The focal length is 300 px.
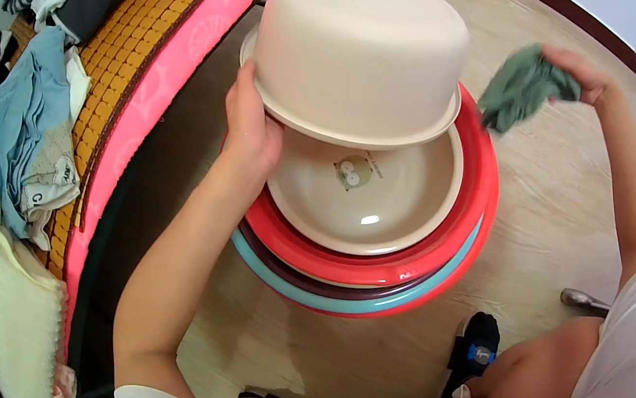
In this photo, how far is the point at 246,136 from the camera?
298 millimetres

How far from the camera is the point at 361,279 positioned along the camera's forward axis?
0.39 metres

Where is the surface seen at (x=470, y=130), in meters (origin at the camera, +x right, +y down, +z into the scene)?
(0.254, -0.114, 0.445)

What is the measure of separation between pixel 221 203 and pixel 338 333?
1.692 feet

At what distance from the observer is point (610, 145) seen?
0.872 ft

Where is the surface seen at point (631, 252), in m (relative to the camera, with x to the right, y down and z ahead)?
(0.386, 0.084, 0.215)

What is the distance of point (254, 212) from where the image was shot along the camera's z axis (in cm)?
44.7

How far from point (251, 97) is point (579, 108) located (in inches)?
41.80

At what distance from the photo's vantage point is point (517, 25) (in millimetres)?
803

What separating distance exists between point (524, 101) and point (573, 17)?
1.09m

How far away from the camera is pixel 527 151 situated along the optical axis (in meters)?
0.70

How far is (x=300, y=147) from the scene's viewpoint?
0.61m

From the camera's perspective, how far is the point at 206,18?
319mm

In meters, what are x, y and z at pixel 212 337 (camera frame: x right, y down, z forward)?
(-0.298, 0.369, 0.710)

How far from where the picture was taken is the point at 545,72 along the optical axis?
305 millimetres
